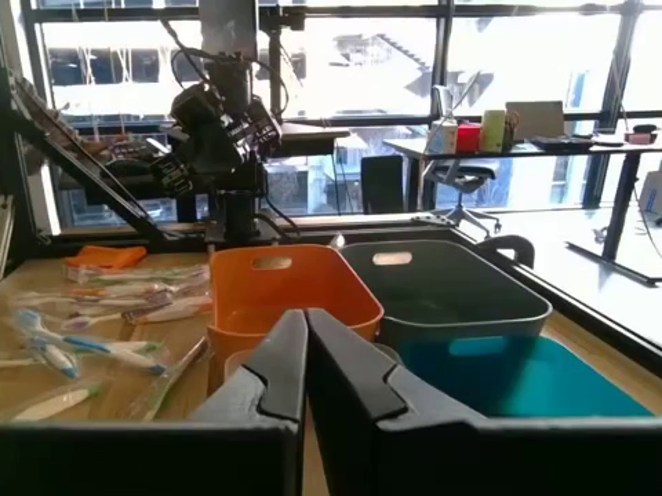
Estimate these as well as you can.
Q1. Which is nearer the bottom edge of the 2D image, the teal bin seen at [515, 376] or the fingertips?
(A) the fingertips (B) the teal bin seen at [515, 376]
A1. (B)

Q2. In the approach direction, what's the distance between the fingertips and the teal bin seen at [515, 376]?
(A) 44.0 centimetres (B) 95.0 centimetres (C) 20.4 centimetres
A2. (C)

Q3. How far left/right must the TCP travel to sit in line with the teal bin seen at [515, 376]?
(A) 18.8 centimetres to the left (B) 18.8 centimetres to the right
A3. (B)

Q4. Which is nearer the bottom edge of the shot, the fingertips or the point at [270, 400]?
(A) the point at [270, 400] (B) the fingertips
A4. (A)

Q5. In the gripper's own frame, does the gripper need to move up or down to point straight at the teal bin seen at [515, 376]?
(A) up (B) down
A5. (B)

